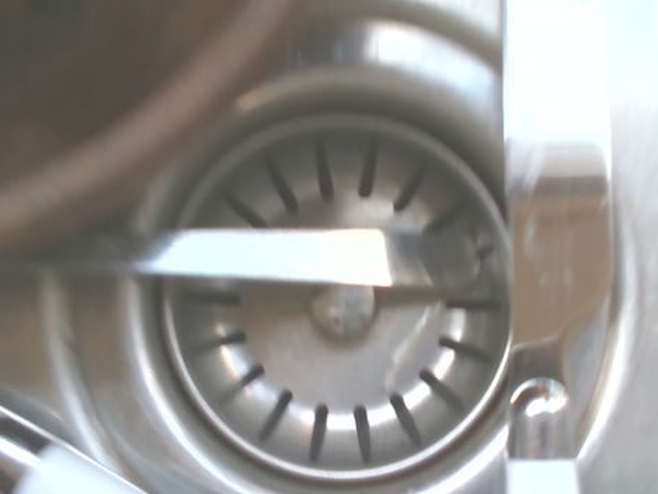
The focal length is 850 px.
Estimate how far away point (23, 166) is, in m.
0.156
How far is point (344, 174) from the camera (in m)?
0.189
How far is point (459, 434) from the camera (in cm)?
18.4
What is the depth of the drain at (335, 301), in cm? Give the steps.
Actual size ≈ 7.8 cm
Edges: (329, 115), (341, 478)
Apparent size = sqrt((341 - 329)^2 + (478 - 115)^2) = 363 px
Distance = focal length * actual size / apparent size = 850 * 7.8 / 363 = 18.3 cm
